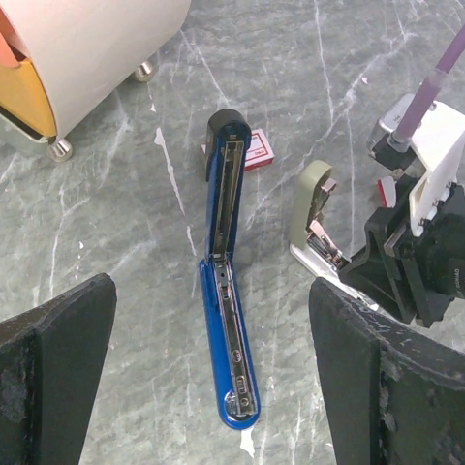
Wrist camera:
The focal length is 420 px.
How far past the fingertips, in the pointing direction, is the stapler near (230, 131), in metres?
0.151 metres

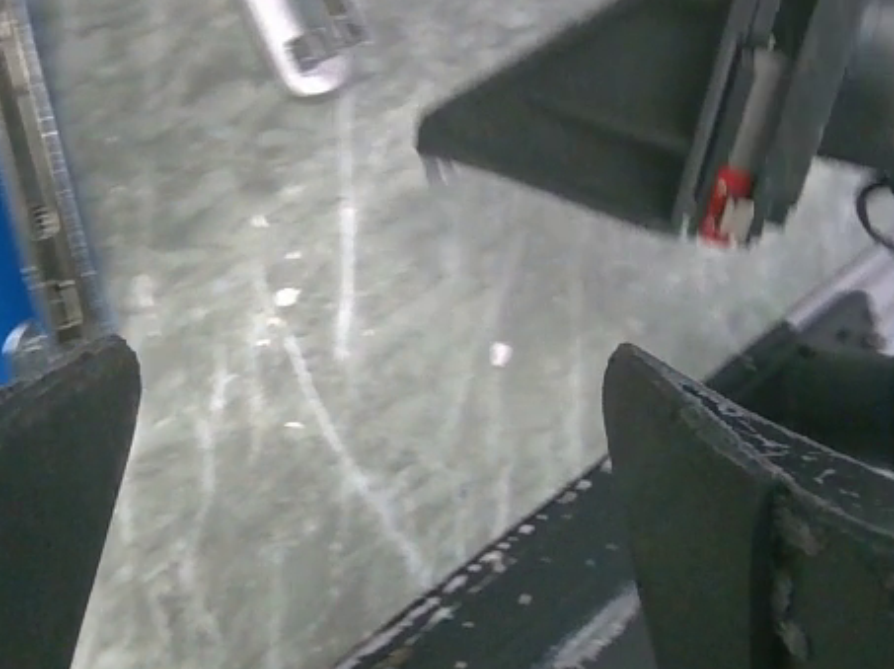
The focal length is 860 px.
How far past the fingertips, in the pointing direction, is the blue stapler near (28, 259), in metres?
0.064 metres

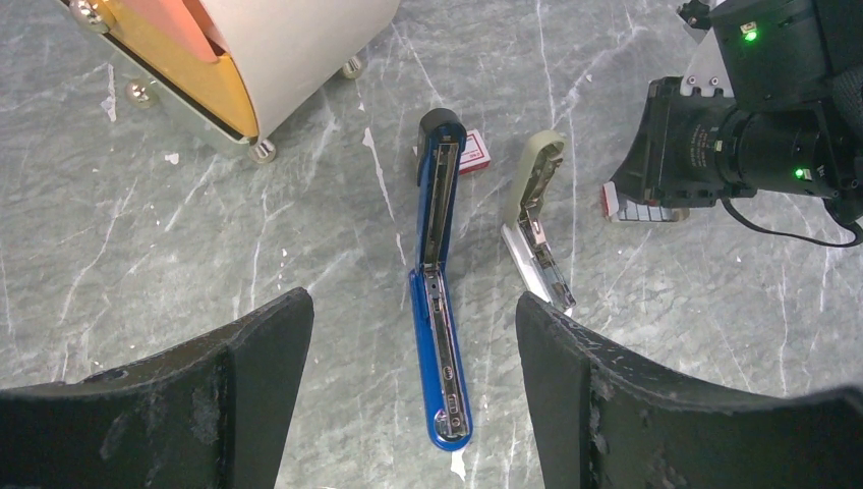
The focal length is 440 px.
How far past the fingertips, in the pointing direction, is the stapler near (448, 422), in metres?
0.031 metres

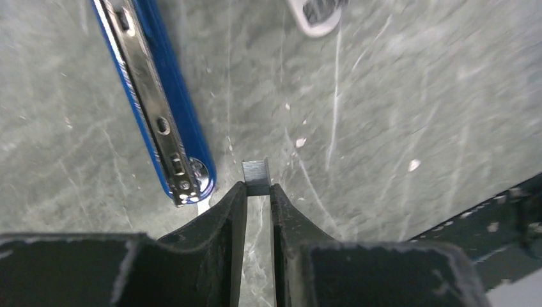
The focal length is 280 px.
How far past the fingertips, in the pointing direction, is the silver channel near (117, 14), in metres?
0.057 metres

